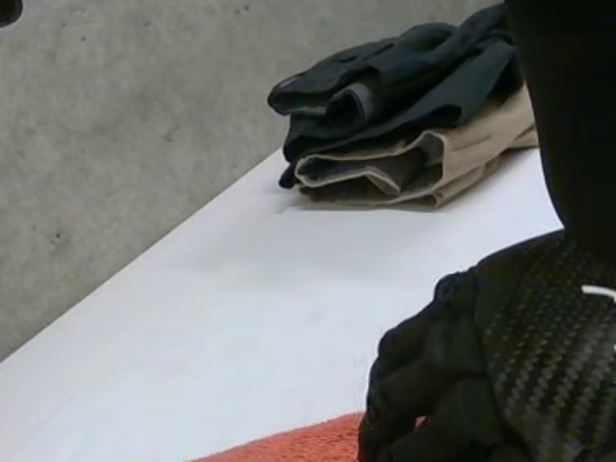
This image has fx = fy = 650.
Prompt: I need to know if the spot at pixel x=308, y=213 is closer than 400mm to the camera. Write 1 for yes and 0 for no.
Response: 0

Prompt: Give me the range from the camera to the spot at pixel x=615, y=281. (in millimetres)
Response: The depth is 197mm.

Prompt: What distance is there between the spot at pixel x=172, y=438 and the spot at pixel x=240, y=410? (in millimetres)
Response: Best guess: 48mm.

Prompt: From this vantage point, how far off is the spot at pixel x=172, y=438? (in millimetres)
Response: Somewhere near 425mm.

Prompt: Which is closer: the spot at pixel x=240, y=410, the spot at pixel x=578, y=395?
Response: Closer: the spot at pixel x=578, y=395

